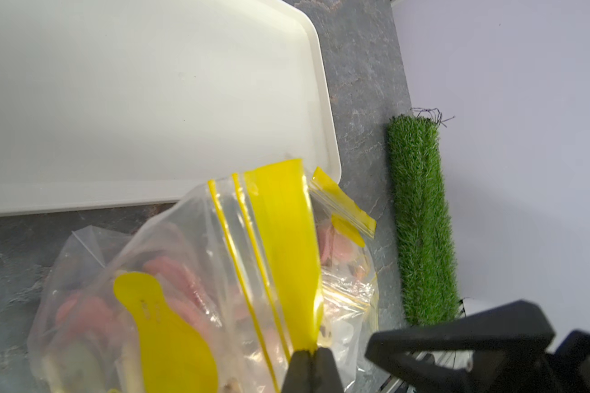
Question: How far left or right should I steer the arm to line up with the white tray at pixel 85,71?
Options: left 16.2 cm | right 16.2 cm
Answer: left 16.2 cm

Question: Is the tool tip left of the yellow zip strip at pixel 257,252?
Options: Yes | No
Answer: No

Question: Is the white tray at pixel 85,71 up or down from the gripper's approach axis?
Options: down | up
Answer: up

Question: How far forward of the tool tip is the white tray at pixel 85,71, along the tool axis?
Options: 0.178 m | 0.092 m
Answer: 0.178 m

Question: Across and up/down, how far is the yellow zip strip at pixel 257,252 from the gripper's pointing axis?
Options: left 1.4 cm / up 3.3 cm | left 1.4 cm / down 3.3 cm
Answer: left 1.4 cm / up 3.3 cm

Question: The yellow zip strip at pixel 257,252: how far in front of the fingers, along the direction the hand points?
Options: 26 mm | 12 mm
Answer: 12 mm

